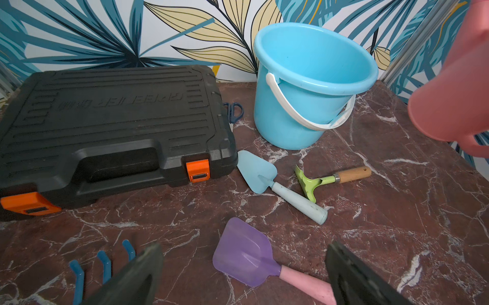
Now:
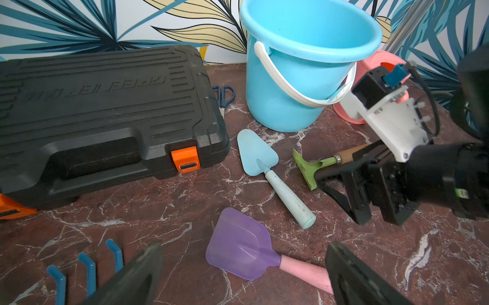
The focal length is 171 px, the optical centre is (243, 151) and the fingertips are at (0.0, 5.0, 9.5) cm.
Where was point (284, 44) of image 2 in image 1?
[292, 77]
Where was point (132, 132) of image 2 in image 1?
[152, 143]
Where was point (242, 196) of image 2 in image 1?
[247, 207]
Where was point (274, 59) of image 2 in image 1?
[282, 87]
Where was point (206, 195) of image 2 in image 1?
[214, 204]
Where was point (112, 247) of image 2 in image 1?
[127, 248]
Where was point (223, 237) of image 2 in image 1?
[228, 244]
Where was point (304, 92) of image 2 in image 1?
[307, 117]
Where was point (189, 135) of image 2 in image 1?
[203, 148]
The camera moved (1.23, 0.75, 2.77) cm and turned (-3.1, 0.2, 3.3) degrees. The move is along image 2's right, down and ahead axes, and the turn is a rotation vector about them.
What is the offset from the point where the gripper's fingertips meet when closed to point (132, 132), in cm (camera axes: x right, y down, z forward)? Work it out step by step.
Same point in image 1: (152, 143)
Lens distortion: small
Corrected for the turn = (152, 143) rotated by (3.1, -0.2, -3.3) degrees = (150, 139)
Shift in x = 150 - 132 = 18 px
Pixels from centre = 150 - 243 = -93 px
Depth = (focal length * move right - pixels from centre * move ahead) / shift = (171 * 1.23 - (-93) * 2.77) / 18 = (210.33 - (-257.61)) / 18 = 467.94 / 18 = 26.0 cm
Right of the camera ~ -17.0 cm
Down from the camera ~ -2.7 cm
From the fingertips = (right, down, depth) - fingertips = (-17.0, -2.7, 26.0) - (0.0, 5.0, 9.5) = (-17.0, -7.7, 16.5) cm
Between the fingers? no
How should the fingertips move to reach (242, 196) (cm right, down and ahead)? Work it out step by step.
Same point in image 1: (247, 207)
Lens distortion: small
Corrected for the turn = (247, 207) rotated by (3.1, -0.2, -3.3) degrees = (249, 197)
Shift in x = 249 - 242 = 7 px, too small to triangulate
Depth by eye ~ 29.4 cm
Right of the camera ~ -0.2 cm
Down from the camera ~ 7.1 cm
From the fingertips = (right, down, depth) - fingertips = (-0.2, 7.1, 29.4) - (0.0, 5.0, 9.5) = (-0.2, 2.1, 19.9) cm
Between the fingers? no
